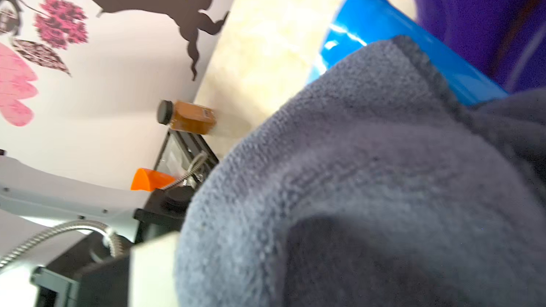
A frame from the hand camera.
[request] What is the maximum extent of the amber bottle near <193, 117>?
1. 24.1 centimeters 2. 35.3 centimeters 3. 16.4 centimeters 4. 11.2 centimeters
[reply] 4
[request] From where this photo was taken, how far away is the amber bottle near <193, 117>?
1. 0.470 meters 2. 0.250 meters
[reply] 1
